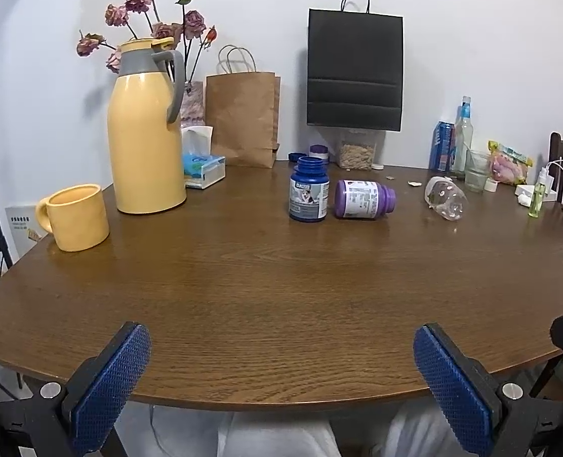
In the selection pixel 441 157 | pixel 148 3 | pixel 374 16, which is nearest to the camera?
pixel 148 3

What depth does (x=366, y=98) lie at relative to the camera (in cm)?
72.9

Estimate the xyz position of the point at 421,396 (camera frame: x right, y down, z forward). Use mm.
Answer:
(117, 139, 214)

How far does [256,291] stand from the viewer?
1.089 feet

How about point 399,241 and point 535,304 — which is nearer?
point 535,304

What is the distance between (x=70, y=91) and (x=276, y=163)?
744 mm

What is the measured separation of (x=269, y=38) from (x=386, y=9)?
365 mm

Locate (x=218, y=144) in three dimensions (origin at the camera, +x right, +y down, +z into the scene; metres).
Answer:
(-0.173, -0.233, 0.830)

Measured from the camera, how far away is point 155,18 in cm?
71.4

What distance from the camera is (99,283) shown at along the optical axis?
1.069 ft

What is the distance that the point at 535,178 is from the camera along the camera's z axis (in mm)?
951

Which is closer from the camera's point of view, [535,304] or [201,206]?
[535,304]

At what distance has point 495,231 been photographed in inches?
19.72

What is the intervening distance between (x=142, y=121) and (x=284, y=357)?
16.18 inches

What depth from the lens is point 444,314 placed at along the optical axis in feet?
0.976

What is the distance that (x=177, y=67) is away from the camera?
425mm

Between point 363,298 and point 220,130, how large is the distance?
2.146ft

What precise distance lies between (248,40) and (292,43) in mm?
124

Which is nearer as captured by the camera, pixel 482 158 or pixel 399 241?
pixel 399 241

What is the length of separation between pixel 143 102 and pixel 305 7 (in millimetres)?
592

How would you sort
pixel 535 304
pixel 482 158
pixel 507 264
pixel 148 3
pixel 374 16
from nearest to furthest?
pixel 535 304
pixel 507 264
pixel 148 3
pixel 374 16
pixel 482 158

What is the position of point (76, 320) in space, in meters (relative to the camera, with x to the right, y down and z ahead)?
(-0.212, 0.095, 0.262)

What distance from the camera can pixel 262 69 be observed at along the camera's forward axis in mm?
809
